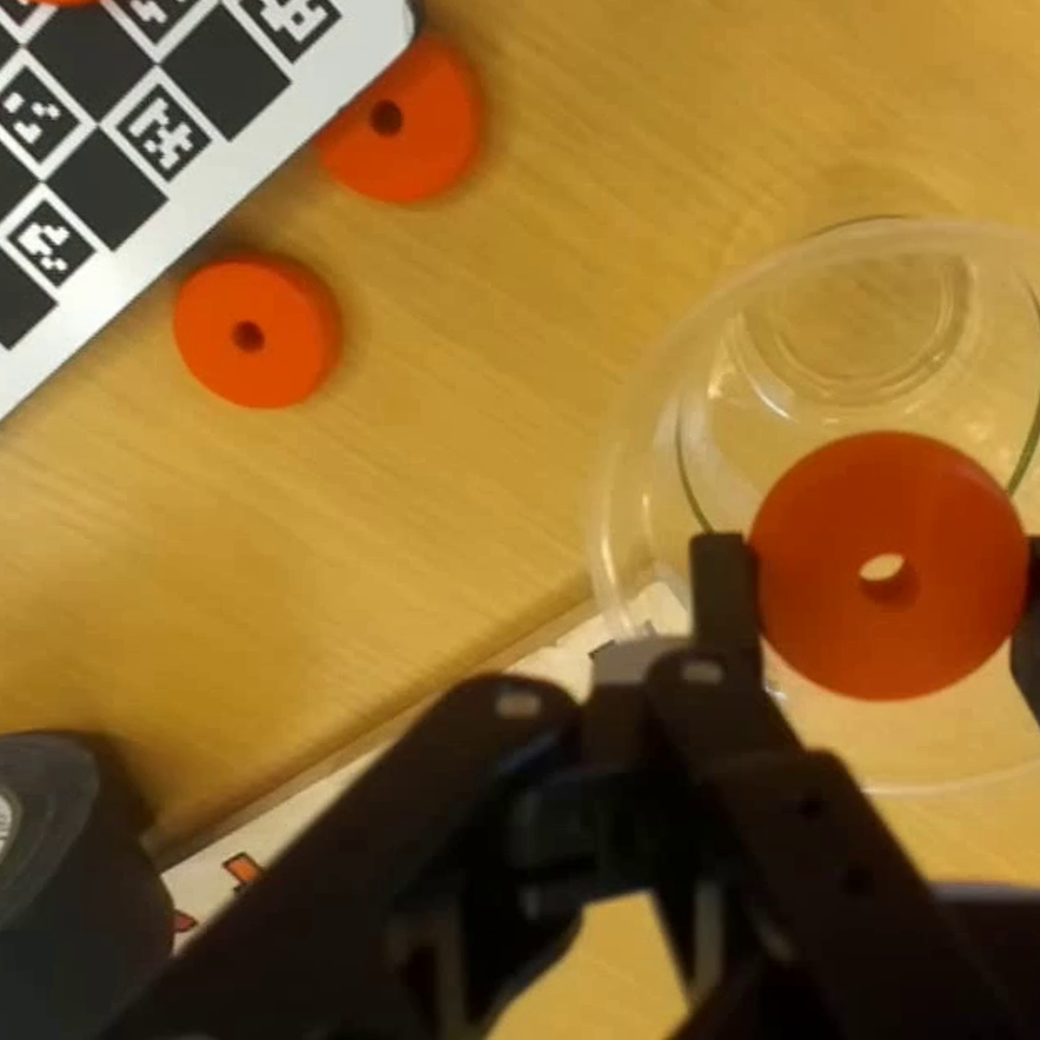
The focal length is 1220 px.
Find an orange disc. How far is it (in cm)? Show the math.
Position in the image: (887, 533)
Edge pixels: (873, 432), (911, 696)
Span in pixels = √((911 − 873)² + (696 − 432)²) = 267 px
Actual span ≈ 3.8 cm
Distance = focal length × actual span ÷ span in pixels = 1220 × 3.8 ÷ 267 = 17.4 cm
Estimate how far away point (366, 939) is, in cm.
8.7
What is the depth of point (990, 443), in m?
0.29
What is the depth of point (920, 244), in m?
0.27
